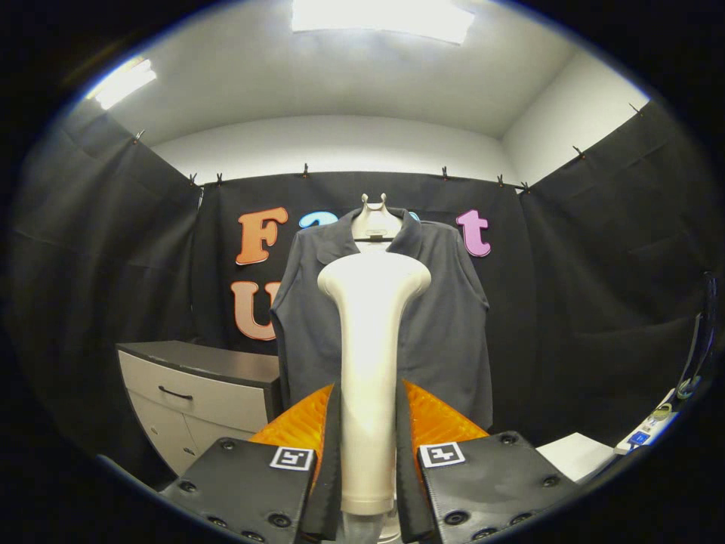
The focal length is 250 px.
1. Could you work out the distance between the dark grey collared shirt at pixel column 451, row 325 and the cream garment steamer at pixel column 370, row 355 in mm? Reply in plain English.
The actual distance between the dark grey collared shirt at pixel column 451, row 325 and the cream garment steamer at pixel column 370, row 355 is close to 397 mm.
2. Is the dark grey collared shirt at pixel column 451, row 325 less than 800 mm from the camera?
Yes
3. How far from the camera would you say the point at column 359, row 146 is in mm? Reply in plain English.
The camera is separated from the point at column 359, row 146 by 2142 mm.
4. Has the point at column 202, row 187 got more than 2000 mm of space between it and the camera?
No
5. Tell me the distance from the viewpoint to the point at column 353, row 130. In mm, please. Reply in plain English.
The distance from the camera to the point at column 353, row 130 is 2213 mm.
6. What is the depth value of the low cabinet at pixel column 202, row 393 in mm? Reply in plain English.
The estimated depth of the low cabinet at pixel column 202, row 393 from the camera is 417 mm.
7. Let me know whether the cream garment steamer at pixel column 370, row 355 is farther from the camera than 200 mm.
No
